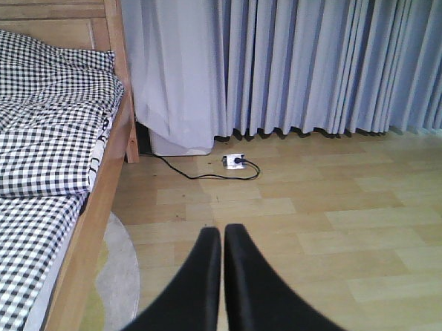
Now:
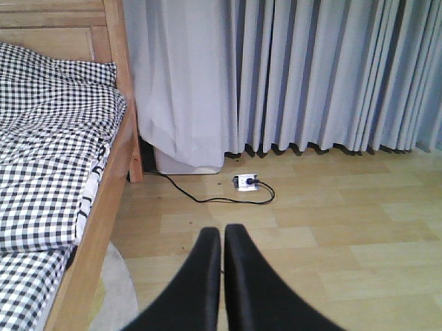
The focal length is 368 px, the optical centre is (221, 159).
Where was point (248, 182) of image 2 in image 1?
[236, 161]
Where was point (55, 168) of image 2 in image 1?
[68, 132]
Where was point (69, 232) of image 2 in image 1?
[84, 179]
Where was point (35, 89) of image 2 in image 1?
[42, 73]
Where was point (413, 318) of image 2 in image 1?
[377, 267]
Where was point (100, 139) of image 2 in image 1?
[104, 113]
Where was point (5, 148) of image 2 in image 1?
[23, 118]
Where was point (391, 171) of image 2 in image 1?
[365, 151]
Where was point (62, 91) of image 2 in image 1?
[66, 75]
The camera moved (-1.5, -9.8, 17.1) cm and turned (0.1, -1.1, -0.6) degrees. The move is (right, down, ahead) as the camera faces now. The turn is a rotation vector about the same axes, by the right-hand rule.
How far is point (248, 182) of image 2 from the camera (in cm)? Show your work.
In image 1: (236, 161)
Lens distortion: small
Without the rotation = (236, 161) rotated by (-0.1, 1.1, 0.6) degrees = (243, 162)
Disparity in y = 162 − 182 = -20 px
Pixels from centre = 162 − 159 = 3 px
Depth = (focal length × move down − pixels from centre × move ahead) ÷ disparity = (368 × (-9.8) − 3 × 17.1) ÷ (-20) = (-3606.4 − 51.3) ÷ (-20) = -3657.7 ÷ (-20) = 182.9 cm
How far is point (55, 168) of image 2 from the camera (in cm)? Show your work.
In image 1: (68, 132)
Lens distortion: small
Without the rotation = (68, 132) rotated by (-0.1, 1.1, 0.6) degrees = (77, 131)
Disparity in y = 131 − 168 = -37 px
Pixels from centre = 131 − 159 = -28 px
Depth = (focal length × move down − pixels from centre × move ahead) ÷ disparity = (368 × (-9.8) − (-28) × 17.1) ÷ (-37) = (-3606.4 − (-478.8)) ÷ (-37) = -3127.6 ÷ (-37) = 84.5 cm
